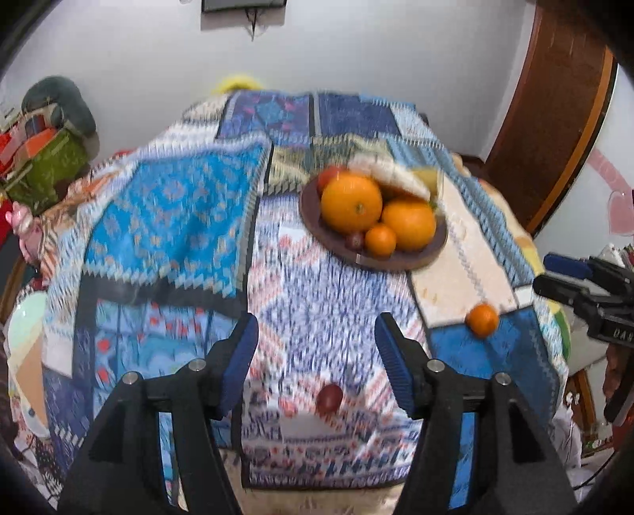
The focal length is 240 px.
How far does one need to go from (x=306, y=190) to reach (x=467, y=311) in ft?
0.807

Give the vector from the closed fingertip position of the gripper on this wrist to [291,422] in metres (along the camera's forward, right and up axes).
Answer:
(0.020, -0.020, -0.090)

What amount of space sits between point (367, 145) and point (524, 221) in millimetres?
1876

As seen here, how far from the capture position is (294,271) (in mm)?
242

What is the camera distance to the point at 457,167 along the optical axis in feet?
1.620

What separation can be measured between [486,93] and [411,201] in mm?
2034

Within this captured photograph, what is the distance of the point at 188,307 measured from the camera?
0.635 feet

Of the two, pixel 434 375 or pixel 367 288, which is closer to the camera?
pixel 434 375

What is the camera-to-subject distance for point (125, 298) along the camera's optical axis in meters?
0.194

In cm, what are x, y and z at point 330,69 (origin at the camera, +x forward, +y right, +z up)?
(105.5, 6.9, 101.8)

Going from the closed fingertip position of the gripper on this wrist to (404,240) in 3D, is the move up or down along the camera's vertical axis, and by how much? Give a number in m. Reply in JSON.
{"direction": "up", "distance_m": 0.051}

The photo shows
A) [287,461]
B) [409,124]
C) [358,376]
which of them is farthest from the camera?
[409,124]

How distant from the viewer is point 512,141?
140.0 centimetres

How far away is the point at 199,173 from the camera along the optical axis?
30.3 centimetres

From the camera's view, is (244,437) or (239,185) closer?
(244,437)

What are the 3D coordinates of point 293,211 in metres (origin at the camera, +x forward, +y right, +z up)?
(0.291, -0.030, 0.053)

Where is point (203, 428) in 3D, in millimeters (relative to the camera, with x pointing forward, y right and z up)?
(46, -29, -45)

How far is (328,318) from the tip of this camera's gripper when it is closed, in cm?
8.9

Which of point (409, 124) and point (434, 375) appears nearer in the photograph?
point (434, 375)

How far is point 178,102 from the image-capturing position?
950 mm

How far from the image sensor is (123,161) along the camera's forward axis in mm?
521

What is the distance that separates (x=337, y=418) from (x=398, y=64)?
1633 mm

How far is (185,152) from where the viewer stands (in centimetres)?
36.4

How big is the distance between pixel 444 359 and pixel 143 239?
0.336m

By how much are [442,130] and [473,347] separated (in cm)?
189.0

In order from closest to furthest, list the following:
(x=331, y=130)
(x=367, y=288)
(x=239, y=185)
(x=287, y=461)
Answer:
(x=287, y=461) → (x=367, y=288) → (x=239, y=185) → (x=331, y=130)

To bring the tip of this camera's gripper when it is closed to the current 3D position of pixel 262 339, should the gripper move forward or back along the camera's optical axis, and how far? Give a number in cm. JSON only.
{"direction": "forward", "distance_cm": 6.8}
